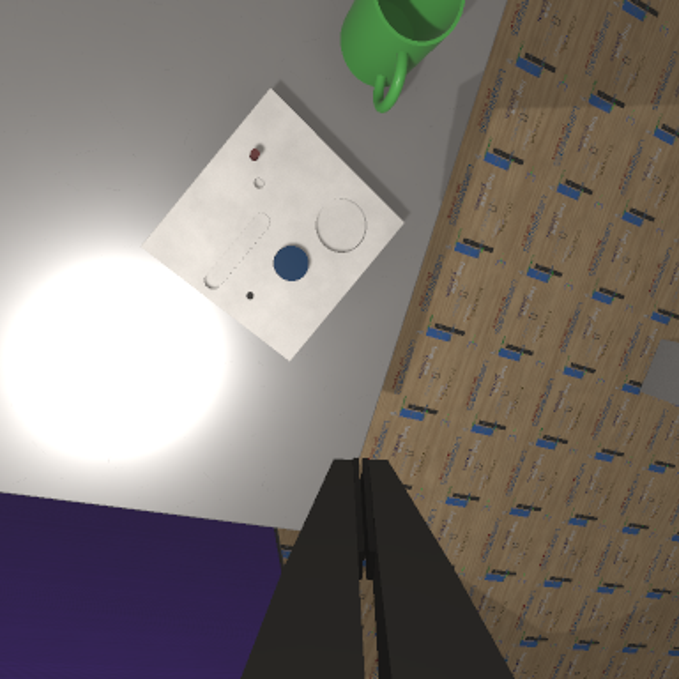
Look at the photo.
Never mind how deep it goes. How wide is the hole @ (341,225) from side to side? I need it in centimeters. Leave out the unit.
5
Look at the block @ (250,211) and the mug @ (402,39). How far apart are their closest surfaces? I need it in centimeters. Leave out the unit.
5
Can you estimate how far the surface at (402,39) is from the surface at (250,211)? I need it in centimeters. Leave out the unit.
18
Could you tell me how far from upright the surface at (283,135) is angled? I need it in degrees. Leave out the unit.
90
